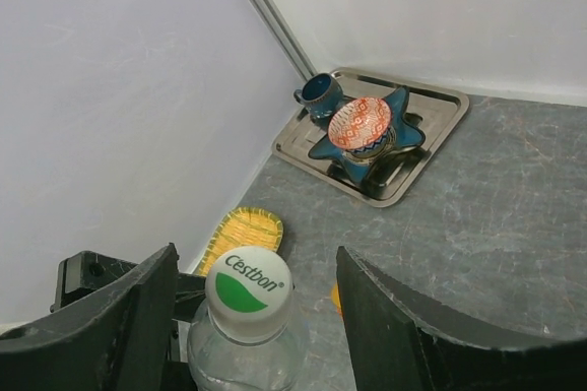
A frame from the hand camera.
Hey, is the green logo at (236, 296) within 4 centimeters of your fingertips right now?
Yes.

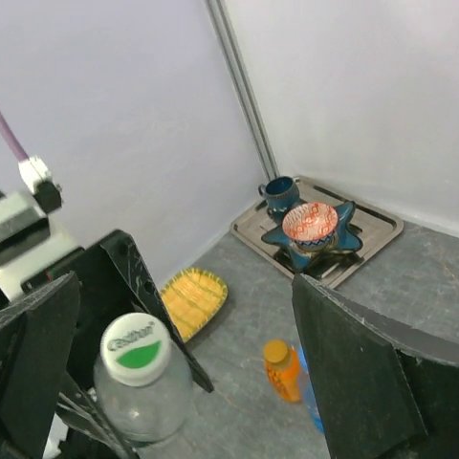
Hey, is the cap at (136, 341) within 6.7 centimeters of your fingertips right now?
Yes.

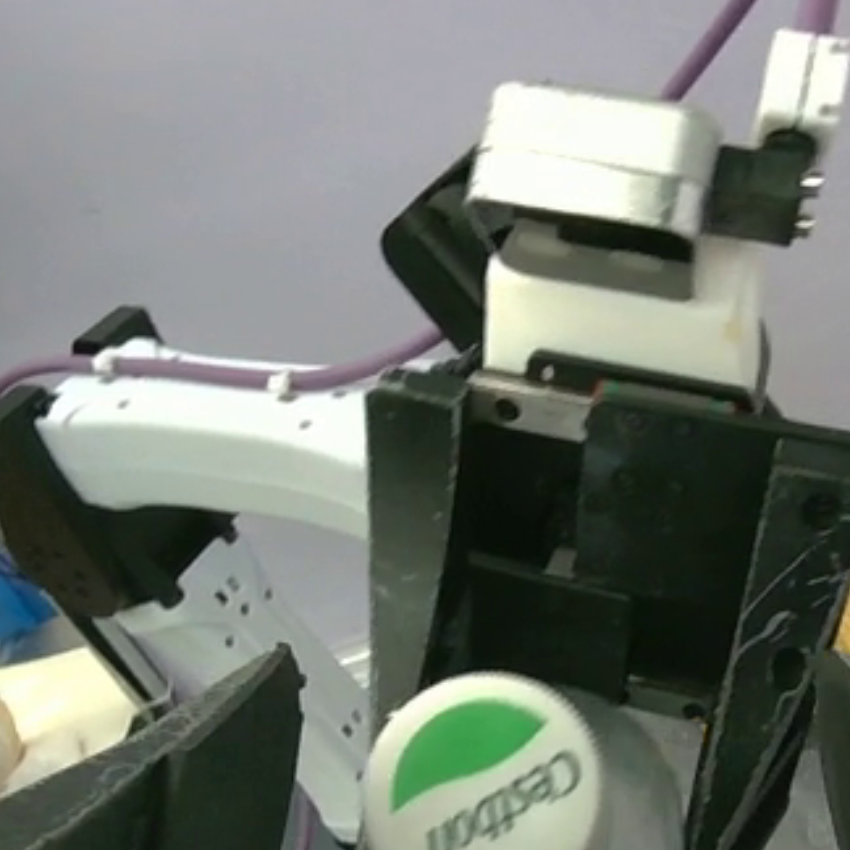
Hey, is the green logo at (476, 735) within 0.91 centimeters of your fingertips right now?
No.

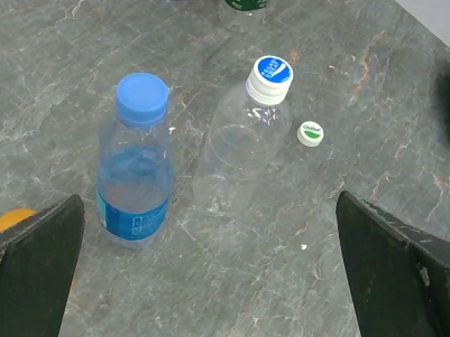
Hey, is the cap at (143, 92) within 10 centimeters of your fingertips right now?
No.

